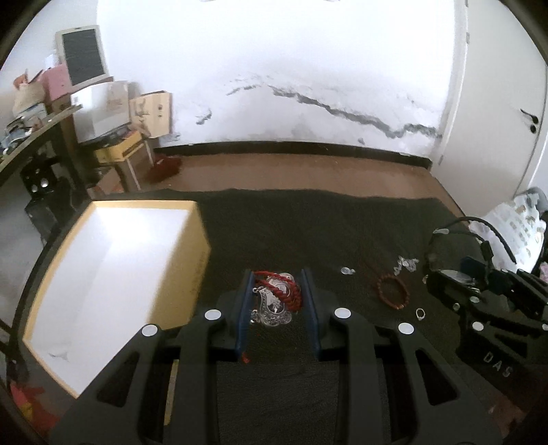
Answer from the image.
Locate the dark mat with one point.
<308, 225>
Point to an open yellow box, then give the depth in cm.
<202, 246>, 32.2 centimetres
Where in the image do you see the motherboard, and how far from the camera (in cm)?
I can't find the motherboard in this picture.
